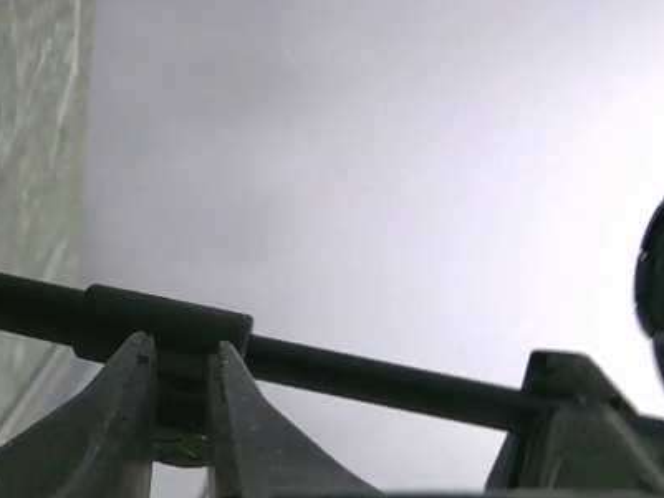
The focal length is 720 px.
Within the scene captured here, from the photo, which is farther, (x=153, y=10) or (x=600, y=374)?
(x=153, y=10)

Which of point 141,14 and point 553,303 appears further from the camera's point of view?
point 553,303

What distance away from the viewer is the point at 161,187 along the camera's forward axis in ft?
1.859

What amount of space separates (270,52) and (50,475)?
47.3cm

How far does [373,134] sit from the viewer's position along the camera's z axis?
1.774ft

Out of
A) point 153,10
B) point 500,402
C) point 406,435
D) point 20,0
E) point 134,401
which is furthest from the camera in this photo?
point 406,435

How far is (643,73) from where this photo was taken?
1.686 ft

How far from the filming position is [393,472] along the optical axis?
677 millimetres

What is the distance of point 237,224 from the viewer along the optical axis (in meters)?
0.578

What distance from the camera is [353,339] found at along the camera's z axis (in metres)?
0.620

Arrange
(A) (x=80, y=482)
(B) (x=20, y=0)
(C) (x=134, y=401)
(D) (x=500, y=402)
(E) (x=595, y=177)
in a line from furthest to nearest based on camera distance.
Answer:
(E) (x=595, y=177), (B) (x=20, y=0), (D) (x=500, y=402), (C) (x=134, y=401), (A) (x=80, y=482)

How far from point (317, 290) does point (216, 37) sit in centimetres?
21.9

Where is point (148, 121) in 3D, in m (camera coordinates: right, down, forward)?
(-0.143, -0.099, 0.542)

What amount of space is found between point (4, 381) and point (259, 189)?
24.0 centimetres

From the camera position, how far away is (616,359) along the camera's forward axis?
2.001 ft

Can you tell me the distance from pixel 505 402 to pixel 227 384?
0.261 feet

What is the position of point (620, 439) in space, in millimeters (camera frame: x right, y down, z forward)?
(58, 39, 156)

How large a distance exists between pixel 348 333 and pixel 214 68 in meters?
0.246

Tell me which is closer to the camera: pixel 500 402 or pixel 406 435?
pixel 500 402

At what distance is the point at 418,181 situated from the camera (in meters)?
0.554

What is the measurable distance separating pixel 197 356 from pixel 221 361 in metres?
0.031

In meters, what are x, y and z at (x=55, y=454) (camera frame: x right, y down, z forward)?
(-0.033, 0.024, 0.080)

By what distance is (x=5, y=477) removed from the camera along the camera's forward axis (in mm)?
71
